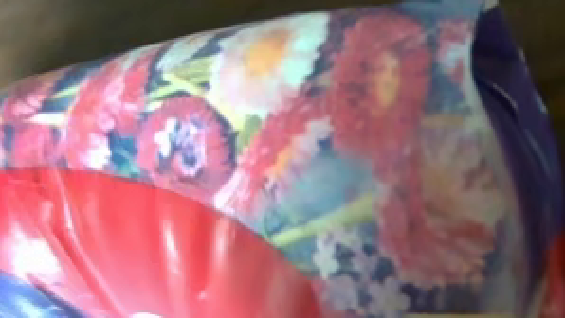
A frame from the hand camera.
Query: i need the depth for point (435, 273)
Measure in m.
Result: 0.069 metres, roughly.
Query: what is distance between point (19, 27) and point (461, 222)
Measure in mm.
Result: They're about 119 millimetres apart.
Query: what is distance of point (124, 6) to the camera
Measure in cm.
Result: 13.5 centimetres from the camera.
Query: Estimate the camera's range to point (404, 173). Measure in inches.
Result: I'd estimate 2.8 inches.
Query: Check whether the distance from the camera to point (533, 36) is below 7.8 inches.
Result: Yes
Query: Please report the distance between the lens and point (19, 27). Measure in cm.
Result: Maybe 15.1 centimetres.
